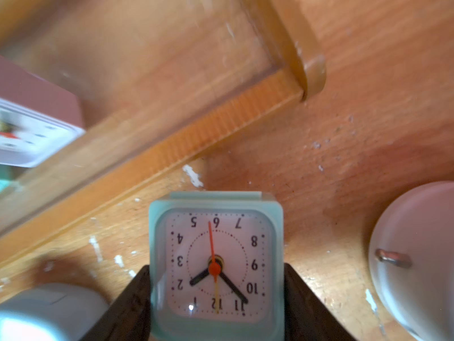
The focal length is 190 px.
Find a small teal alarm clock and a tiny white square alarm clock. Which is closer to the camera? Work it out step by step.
Small teal alarm clock: pixel (213, 306), depth ≈ 7.8 cm
Tiny white square alarm clock: pixel (16, 117), depth ≈ 11.3 cm
Comparison: 7.8 < 11.3
Closer to the camera: small teal alarm clock
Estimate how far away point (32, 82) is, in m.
0.119
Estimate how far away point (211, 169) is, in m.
0.146
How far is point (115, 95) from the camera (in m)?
0.164
